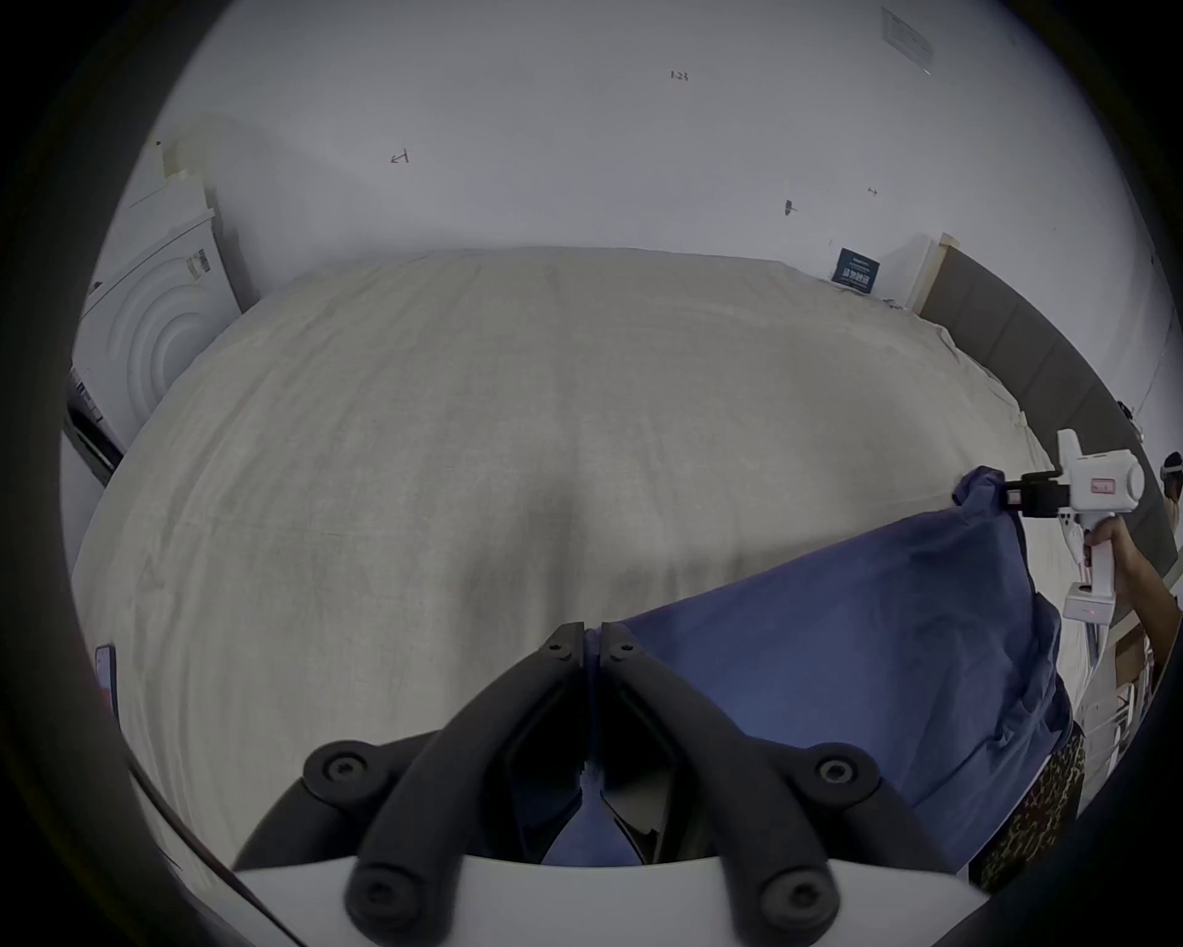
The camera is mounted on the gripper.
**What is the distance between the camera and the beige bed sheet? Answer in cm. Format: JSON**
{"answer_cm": 24.0}

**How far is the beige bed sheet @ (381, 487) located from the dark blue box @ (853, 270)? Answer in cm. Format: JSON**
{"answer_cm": 126.0}

